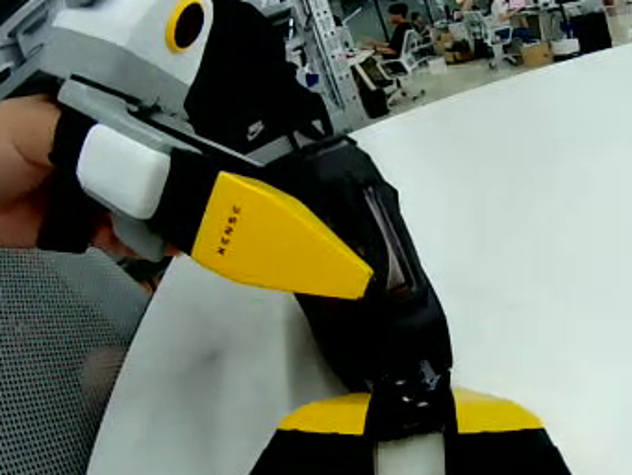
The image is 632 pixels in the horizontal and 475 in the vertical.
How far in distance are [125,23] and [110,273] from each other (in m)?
0.236

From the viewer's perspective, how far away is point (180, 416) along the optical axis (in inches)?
6.94

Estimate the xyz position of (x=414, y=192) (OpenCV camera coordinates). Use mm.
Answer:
(74, -34, 291)

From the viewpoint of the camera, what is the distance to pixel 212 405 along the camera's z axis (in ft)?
0.576

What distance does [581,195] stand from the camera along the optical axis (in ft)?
0.633

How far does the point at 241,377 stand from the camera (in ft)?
0.611

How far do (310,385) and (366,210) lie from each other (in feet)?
0.277

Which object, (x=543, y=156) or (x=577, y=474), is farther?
(x=543, y=156)

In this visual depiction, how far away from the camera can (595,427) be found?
8.8 cm

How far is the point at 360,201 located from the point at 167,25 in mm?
115

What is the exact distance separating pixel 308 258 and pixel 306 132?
939mm

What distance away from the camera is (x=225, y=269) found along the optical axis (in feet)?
0.355

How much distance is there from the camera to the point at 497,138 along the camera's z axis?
322 mm

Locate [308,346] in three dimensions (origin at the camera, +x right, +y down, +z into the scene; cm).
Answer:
(-0.5, 5.3, 18.7)

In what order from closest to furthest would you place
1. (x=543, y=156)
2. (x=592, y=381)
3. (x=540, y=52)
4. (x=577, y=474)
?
(x=577, y=474), (x=592, y=381), (x=543, y=156), (x=540, y=52)

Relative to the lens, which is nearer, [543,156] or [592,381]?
[592,381]

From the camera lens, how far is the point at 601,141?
0.234 meters
